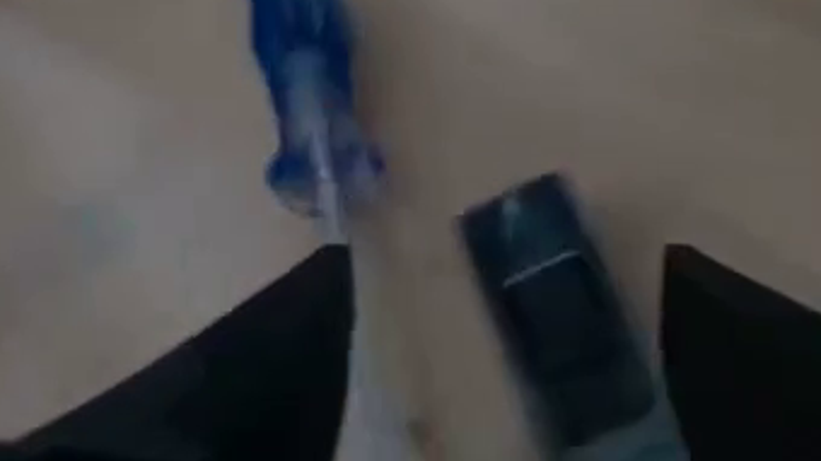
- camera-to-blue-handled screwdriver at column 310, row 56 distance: 0.186 meters
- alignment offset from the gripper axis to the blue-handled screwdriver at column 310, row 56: left by 0.039 meters / up by 0.007 meters
